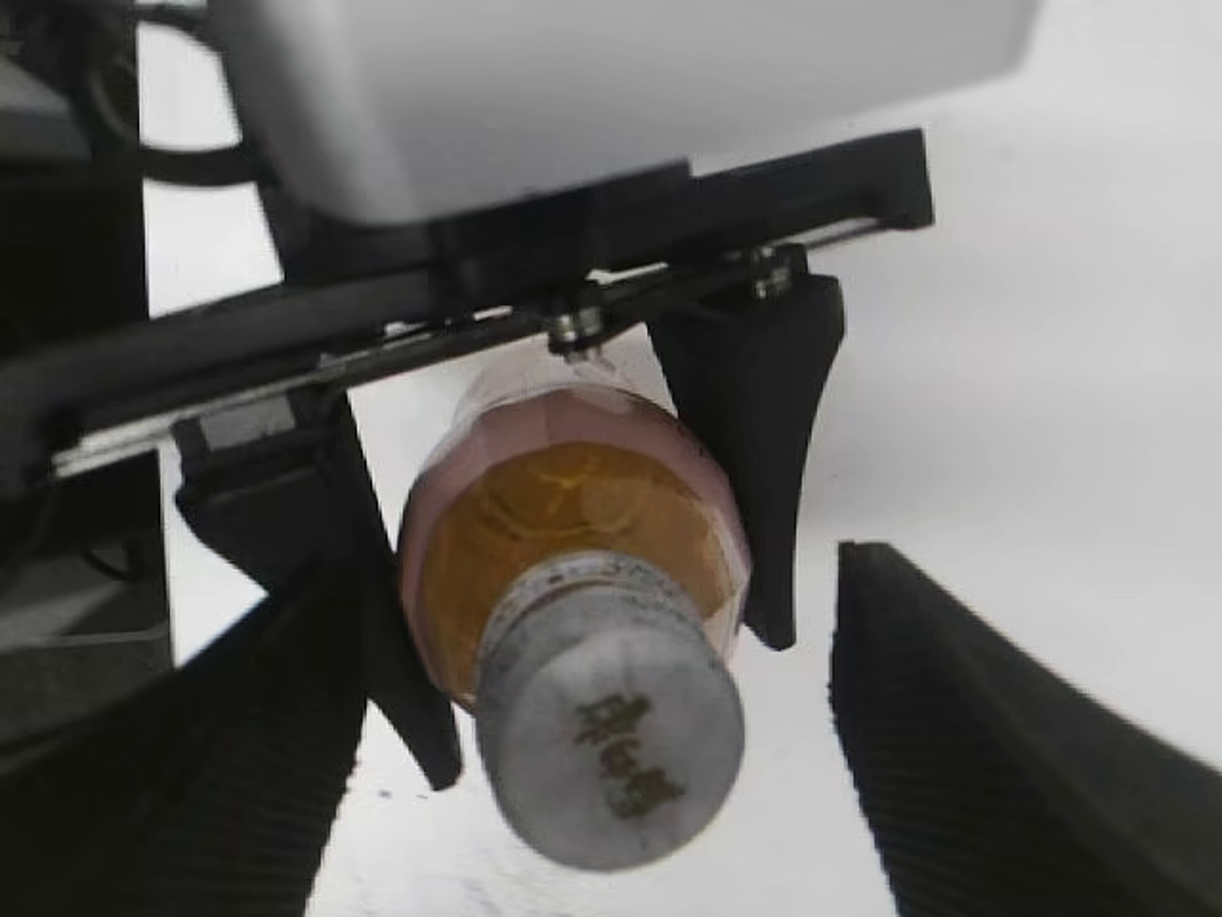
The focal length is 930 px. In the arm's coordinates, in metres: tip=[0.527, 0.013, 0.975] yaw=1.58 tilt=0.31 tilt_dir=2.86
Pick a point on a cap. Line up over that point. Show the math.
Cap: pixel (606, 738)
Spot straight below the gripper: (606, 620)
Error right in the image ≈ -0.003 m
Error up in the image ≈ -0.005 m
Image right, in the arm's axes = (cos(yaw), sin(yaw)) = (cos(1.58), sin(1.58)) = (-0.009, 1.000)
Image up, in the arm's axes = (-sin(yaw), cos(yaw)) = (-1.000, -0.009)
Move = error right · image right + error up · image up = -0.003 · (-0.009, 1.000) + (-0.005) · (-1.000, -0.009) = (0.005, -0.003) m
Target = tip + move = (0.527, 0.013) + (0.005, -0.003) = (0.532, 0.010) m
Distance to move = √(0.005² + (-0.003)²) = 0.006 m
Lined up before moving (within 0.02 m)? 0.006 < 0.02, so yes
